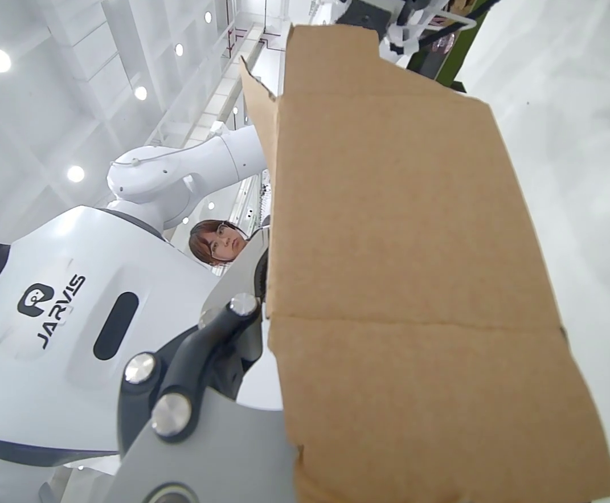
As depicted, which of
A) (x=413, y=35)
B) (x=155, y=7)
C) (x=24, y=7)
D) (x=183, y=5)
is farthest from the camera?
(x=183, y=5)

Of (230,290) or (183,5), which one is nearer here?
(230,290)

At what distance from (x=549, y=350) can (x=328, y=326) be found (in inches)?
2.34

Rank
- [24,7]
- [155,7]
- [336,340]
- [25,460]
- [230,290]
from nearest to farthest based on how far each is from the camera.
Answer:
[336,340] → [230,290] → [25,460] → [24,7] → [155,7]

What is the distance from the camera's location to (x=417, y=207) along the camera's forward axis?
0.080 m

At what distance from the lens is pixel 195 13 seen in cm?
471.5

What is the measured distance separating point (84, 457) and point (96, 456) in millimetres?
12

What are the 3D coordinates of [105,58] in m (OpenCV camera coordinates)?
(-3.075, -2.950, 3.505)

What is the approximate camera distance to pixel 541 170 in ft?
0.863

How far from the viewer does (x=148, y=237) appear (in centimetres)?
34.0

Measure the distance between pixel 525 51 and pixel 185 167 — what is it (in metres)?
0.480

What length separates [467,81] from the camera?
0.394 metres

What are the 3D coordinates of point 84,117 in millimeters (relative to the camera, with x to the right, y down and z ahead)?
(-3429, -2060, 3617)

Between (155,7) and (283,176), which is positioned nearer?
(283,176)

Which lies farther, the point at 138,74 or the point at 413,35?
the point at 138,74

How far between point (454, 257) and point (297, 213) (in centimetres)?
4.4

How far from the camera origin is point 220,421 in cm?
5.9

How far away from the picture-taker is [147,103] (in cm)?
446.7

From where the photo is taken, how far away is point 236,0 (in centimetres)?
533.6

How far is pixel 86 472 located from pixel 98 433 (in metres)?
5.633

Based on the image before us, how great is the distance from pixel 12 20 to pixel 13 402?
195.28 inches

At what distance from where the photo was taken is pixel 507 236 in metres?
0.083

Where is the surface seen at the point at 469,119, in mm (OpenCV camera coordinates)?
(59, -48, 96)
